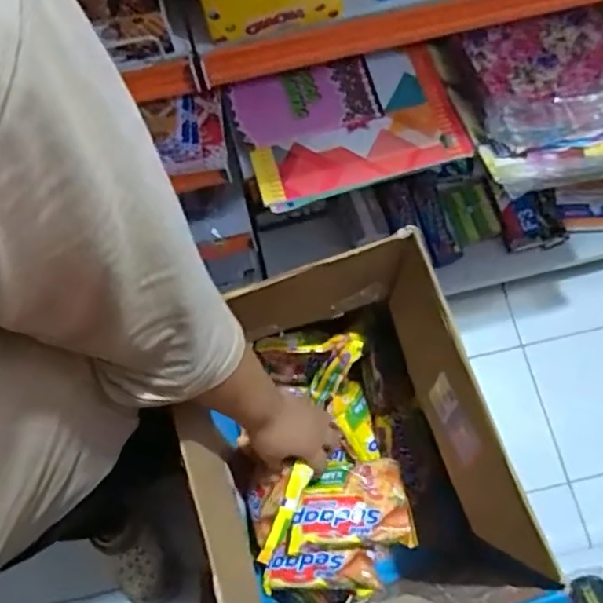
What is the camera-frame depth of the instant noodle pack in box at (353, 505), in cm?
69.1
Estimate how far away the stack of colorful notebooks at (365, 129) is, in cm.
86.5
